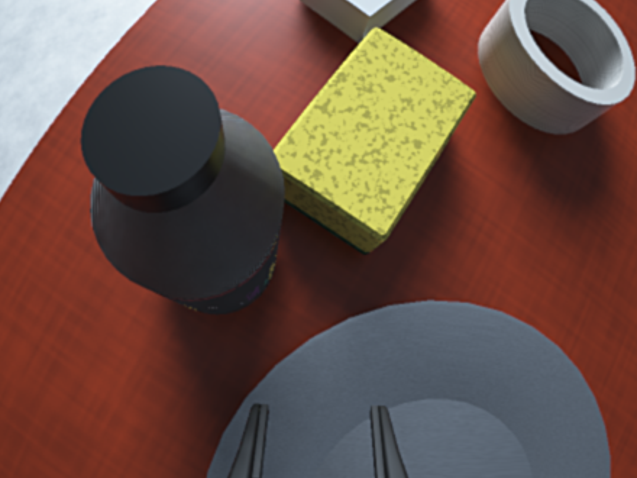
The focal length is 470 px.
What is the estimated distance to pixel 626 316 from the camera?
0.261m

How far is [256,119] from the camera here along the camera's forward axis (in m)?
0.258

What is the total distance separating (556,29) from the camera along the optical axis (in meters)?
0.289

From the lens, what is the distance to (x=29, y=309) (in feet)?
0.727

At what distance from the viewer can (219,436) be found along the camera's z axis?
0.220m

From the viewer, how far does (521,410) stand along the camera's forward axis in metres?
0.232

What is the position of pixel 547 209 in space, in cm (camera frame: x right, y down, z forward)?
(14.2, -2.1, 26.8)

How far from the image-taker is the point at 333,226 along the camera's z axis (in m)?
0.235

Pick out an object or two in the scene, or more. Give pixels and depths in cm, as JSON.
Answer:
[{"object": "plate", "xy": [469, 468], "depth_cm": 22.6}, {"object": "bottle", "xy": [167, 168], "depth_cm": 8.9}, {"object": "sponge", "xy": [369, 139], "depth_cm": 21.9}]

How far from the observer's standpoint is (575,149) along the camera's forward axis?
0.281 meters

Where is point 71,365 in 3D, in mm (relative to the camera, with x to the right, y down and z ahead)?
(-131, 63, 218)
